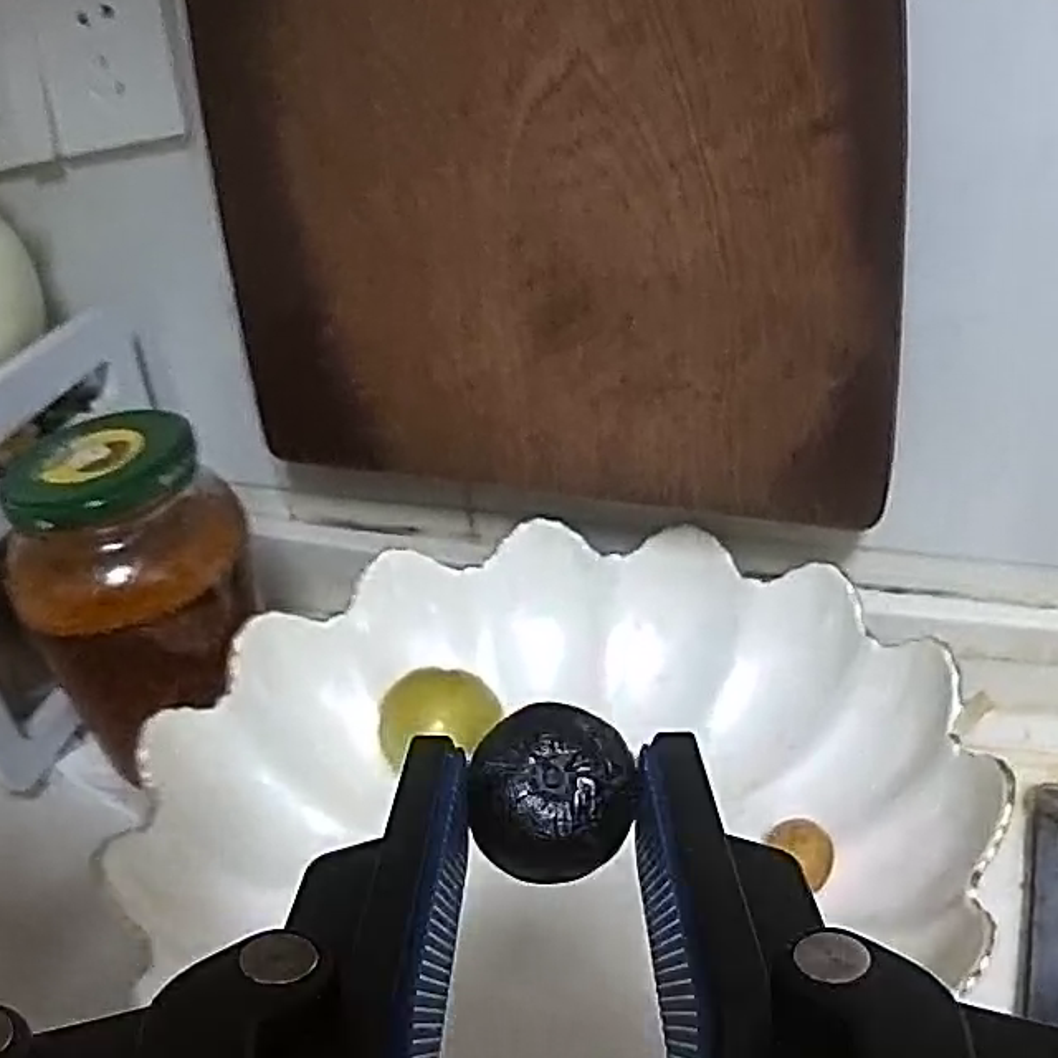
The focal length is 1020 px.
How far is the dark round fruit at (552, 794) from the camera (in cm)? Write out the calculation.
Actual size ≈ 2.3 cm
Edges: (552, 703), (552, 885)
Apparent size = 885 - 703 = 182 px
Distance = focal length × actual size / apparent size = 1020 × 2.3 / 182 = 12.9 cm
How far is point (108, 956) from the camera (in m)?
0.33
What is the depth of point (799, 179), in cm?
30.2
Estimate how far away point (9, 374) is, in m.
0.39
